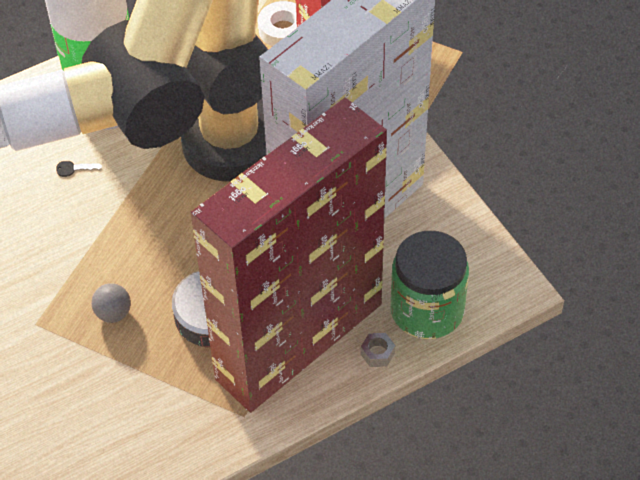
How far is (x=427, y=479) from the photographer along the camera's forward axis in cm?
233.1

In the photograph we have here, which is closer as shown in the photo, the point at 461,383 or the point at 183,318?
the point at 183,318

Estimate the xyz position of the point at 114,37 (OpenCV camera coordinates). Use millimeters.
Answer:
(-202, -199, 1464)

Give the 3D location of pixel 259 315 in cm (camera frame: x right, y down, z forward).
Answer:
(-5.8, 7.3, 143.7)

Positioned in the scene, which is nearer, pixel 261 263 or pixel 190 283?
pixel 261 263

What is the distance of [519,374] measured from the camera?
7.994 ft

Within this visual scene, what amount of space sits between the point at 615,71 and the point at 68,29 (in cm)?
143.0

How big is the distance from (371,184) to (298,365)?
0.243 metres

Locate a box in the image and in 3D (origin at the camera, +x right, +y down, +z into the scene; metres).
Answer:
[293, 252], at (-0.025, 0.012, 1.407)

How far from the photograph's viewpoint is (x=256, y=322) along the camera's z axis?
144.2 centimetres

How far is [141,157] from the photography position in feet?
5.790

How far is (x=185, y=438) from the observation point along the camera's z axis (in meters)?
1.549

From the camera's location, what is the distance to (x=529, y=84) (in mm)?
2796

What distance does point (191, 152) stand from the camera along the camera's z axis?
5.660 feet

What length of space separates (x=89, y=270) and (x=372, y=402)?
0.356m

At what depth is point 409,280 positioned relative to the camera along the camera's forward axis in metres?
1.538

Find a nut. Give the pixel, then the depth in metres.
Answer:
(377, 341), 1.603 metres

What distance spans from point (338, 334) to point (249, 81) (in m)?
0.291

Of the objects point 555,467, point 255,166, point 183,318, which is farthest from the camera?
point 555,467
